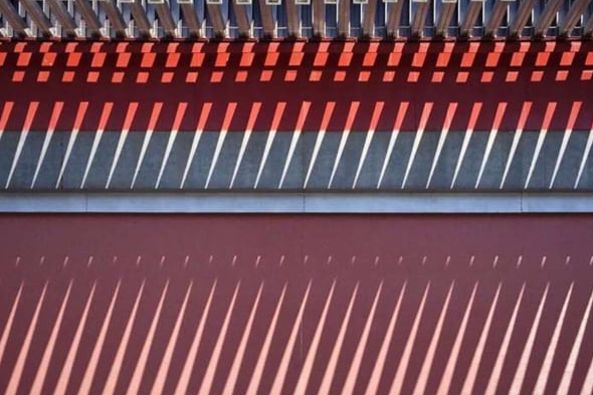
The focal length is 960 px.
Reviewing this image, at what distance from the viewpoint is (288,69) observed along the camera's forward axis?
11.8 m

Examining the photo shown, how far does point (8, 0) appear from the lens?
11.5 metres

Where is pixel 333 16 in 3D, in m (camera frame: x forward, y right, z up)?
(11.98, 0.46, 2.27)

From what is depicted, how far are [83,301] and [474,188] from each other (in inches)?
196

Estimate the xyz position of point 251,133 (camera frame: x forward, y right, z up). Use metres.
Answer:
(11.69, -0.55, 0.79)

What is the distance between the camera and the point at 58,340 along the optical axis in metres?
11.7

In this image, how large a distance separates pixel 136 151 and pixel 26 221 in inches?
64.3

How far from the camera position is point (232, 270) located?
1171cm

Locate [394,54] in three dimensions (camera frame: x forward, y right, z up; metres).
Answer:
(11.70, 1.20, 1.75)

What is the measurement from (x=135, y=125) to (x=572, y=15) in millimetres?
5302

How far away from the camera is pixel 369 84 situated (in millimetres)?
11727

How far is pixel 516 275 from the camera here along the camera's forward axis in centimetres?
1169

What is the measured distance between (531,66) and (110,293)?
5869 millimetres

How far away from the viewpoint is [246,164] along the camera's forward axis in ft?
38.2

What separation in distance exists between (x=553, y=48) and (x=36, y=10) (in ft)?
20.1

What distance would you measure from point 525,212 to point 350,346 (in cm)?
270

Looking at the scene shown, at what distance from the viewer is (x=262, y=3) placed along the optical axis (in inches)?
409

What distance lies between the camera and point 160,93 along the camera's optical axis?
38.6ft
